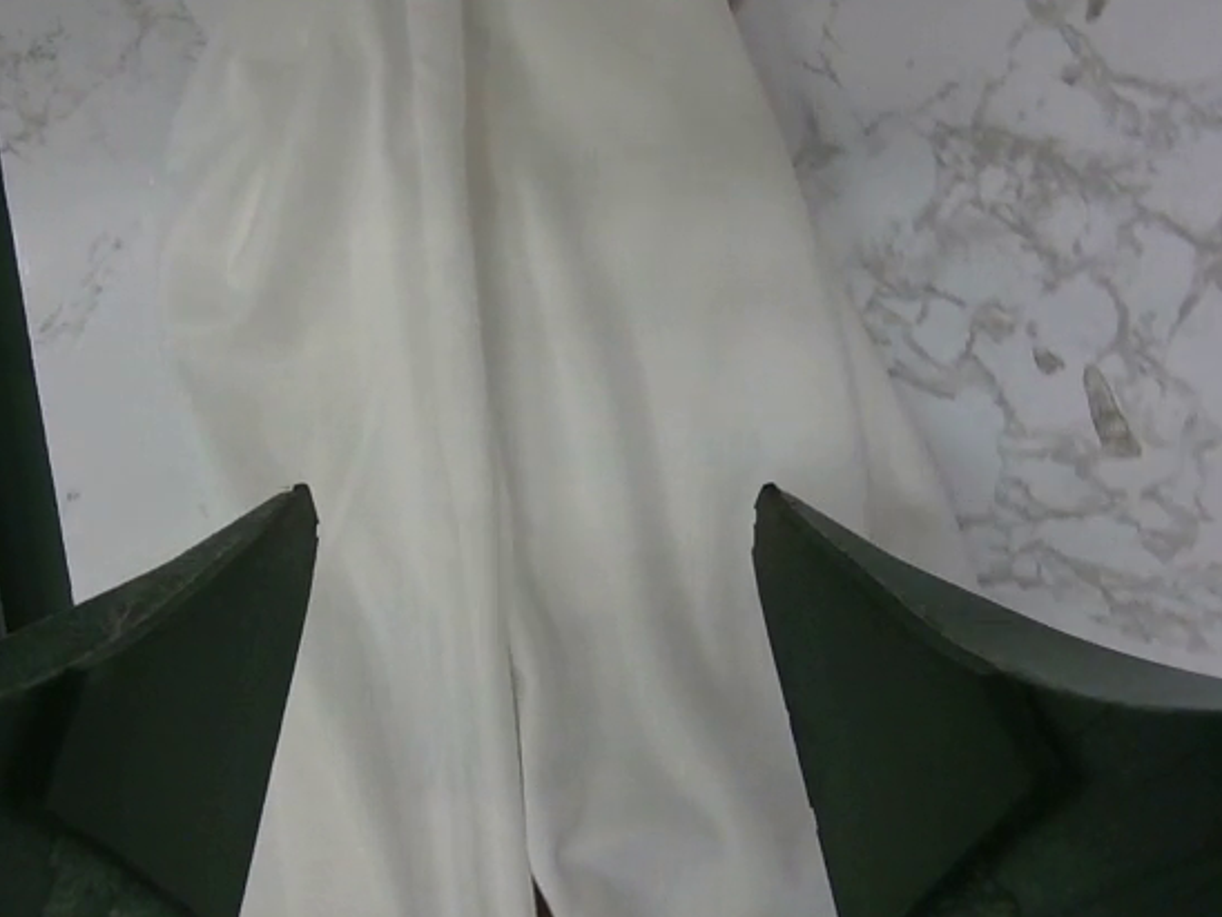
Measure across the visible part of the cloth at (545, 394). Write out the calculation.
Actual size ≈ 19.7 cm
Edges: (190, 394), (893, 394)
Apparent size = 893 − 190 = 703 px
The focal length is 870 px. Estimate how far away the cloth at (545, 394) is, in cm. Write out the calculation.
Distance from the camera = focal length × actual size ÷ apparent size = 870 × 19.7 ÷ 703 = 24.4 cm
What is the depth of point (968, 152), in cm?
22.6
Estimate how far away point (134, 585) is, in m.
0.103
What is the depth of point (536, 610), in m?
0.245
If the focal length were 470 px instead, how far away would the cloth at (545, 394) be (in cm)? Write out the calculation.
Distance from the camera = focal length × actual size ÷ apparent size = 470 × 19.7 ÷ 703 = 13.2 cm
